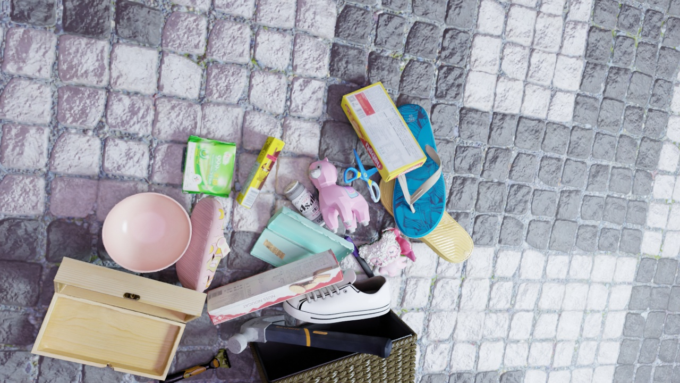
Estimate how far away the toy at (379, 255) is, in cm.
108.5
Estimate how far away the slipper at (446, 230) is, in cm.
110.3
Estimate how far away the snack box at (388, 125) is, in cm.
101.2
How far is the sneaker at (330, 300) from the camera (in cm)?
105.3
